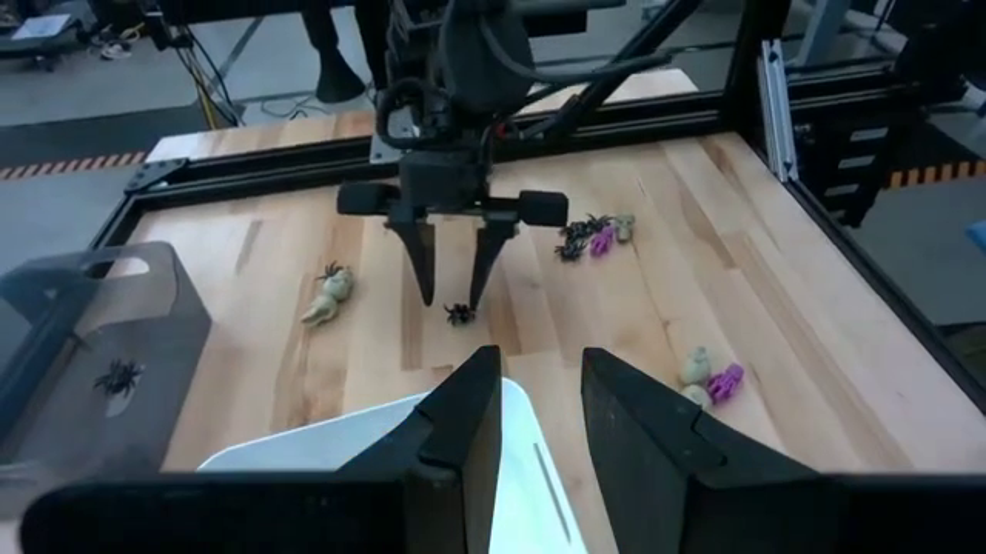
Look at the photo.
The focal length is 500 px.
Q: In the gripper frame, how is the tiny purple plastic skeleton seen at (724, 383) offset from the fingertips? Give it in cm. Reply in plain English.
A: It's 15.5 cm right, 13.9 cm down and 22.0 cm forward.
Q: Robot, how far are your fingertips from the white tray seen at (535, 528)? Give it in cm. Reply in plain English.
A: Looks like 24.2 cm.
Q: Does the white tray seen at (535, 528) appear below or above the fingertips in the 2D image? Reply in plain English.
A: In the 2D image, the white tray seen at (535, 528) is below the fingertips.
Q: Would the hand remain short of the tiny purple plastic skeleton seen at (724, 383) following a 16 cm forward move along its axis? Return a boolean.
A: True
